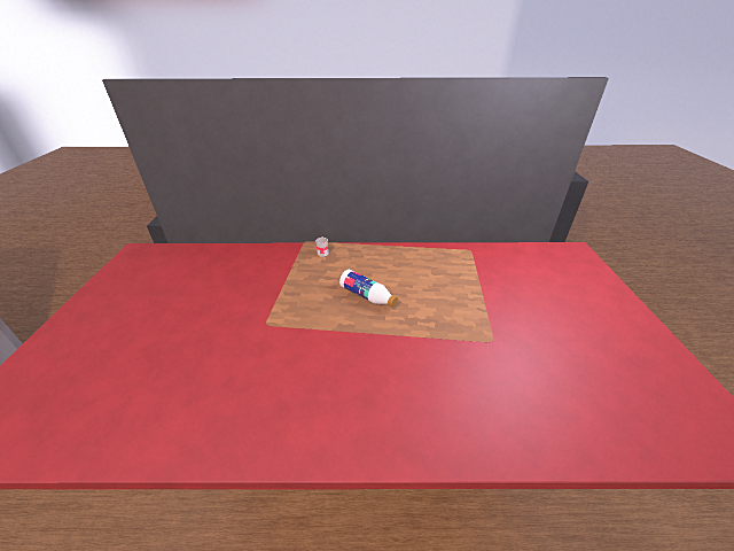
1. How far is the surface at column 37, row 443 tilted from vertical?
90°
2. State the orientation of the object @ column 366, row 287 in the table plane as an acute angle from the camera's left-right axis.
38°
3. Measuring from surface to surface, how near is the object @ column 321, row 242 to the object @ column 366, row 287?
160 millimetres
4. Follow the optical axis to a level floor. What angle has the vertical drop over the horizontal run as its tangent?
37°
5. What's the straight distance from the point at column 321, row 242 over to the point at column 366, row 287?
292 millimetres
